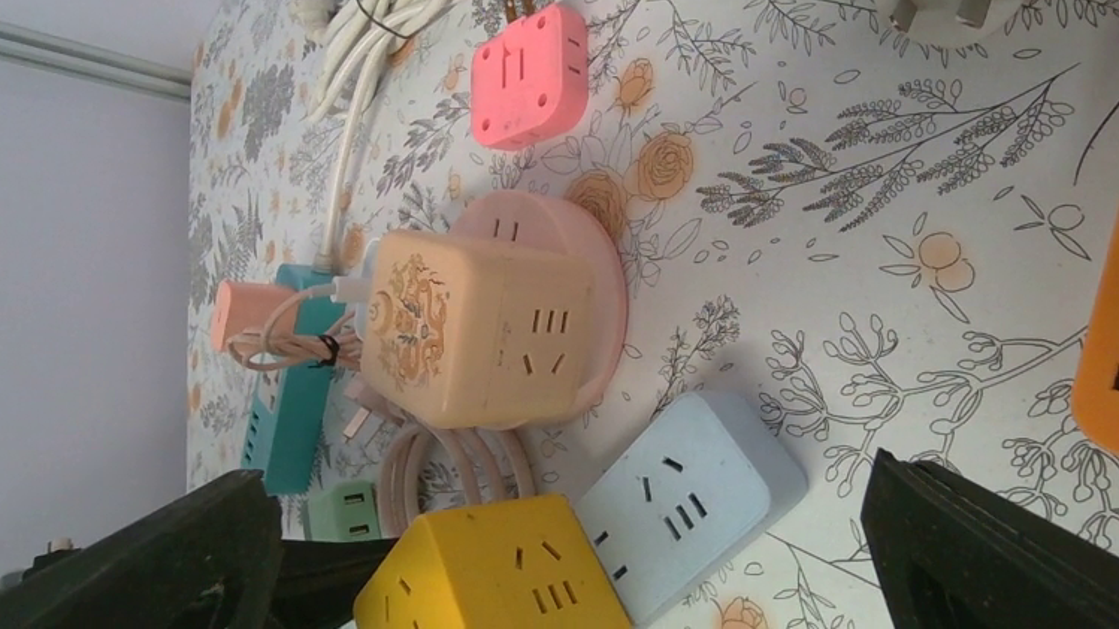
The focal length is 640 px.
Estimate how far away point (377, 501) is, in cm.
38.4
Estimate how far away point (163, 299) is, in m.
0.738
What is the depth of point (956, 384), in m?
0.171
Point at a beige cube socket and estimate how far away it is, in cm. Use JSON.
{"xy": [478, 314], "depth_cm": 18.8}
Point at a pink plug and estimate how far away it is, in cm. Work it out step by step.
Pixel: (531, 62)
Opposite edges: (530, 15), (530, 142)
Size in pixels = 142 - 15 = 127 px
Actual size ~ 5.7 cm
Depth = focal length * actual size / size in pixels = 640 * 5.7 / 127 = 28.7 cm
